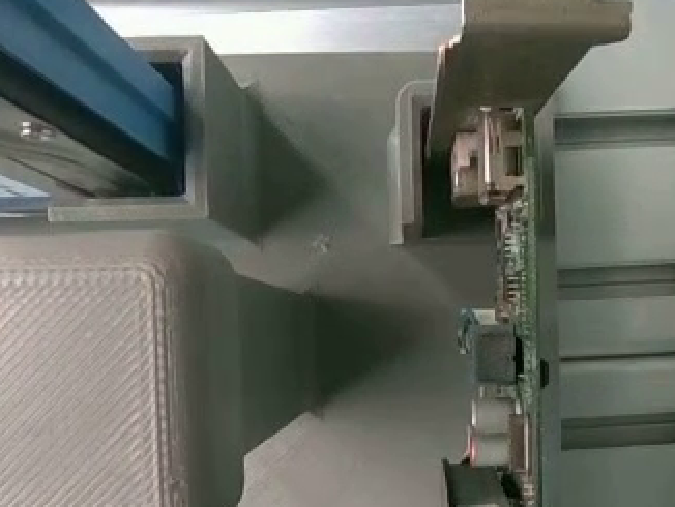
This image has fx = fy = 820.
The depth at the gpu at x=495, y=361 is 5 in.
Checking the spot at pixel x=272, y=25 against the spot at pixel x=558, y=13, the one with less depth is the spot at pixel x=558, y=13.
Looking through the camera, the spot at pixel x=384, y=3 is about 9 in away.
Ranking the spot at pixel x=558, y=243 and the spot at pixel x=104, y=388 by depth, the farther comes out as the spot at pixel x=558, y=243.
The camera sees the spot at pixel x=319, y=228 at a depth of 8 in.
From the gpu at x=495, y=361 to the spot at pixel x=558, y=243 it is 3 in.
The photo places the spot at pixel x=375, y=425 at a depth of 8 in.
